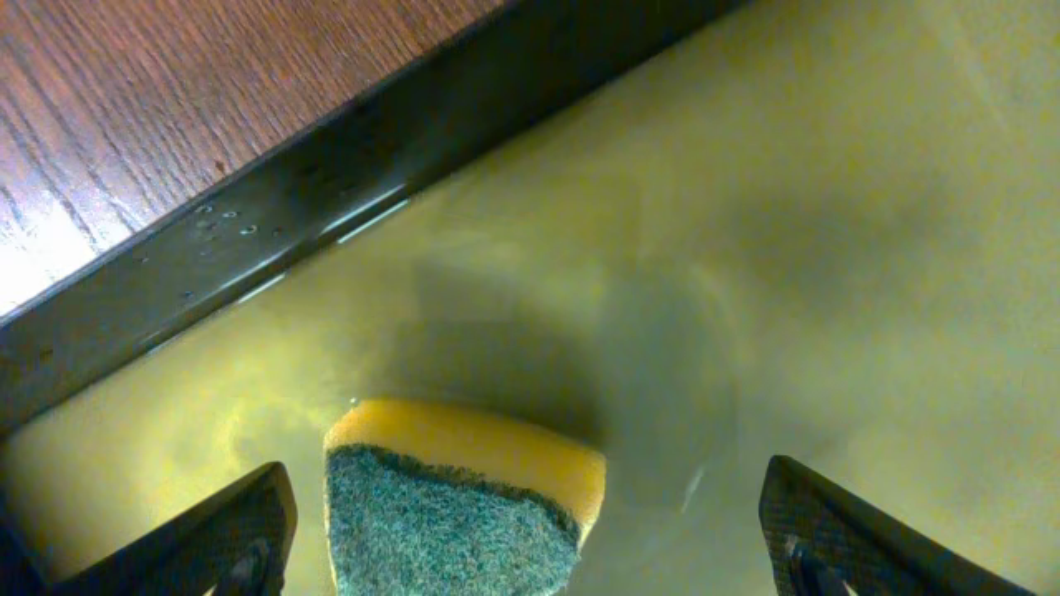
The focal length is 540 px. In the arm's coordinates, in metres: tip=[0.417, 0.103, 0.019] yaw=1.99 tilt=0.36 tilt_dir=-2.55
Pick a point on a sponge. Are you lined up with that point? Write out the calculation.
Sponge: at (466, 490)
Where the gripper would land: (525, 489)
Error right in the picture ≈ -0.011 m
Error up in the picture ≈ 0.000 m
Picture right, in the arm's axes = (cos(yaw), sin(yaw)) = (cos(1.99), sin(1.99)) = (-0.407, 0.913)
Picture up, in the arm's axes = (-sin(yaw), cos(yaw)) = (-0.913, -0.407)
Move = error right * picture right + error up * picture up = -0.011 * (-0.407, 0.913) + 0.000 * (-0.913, -0.407) = (0.004, -0.010) m
Target = tip + move = (0.417, 0.103) + (0.004, -0.010) = (0.421, 0.093) m
Length of the move = sqrt(0.004^2 + (-0.010)^2) = 0.011 m
Lined up (within 0.02 m)? 0.011 < 0.02, so yes
